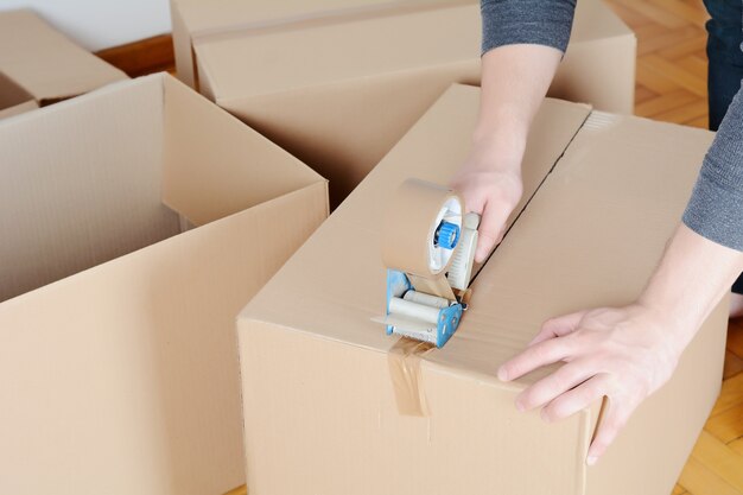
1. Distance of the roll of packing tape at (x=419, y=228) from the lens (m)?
1.81 metres.
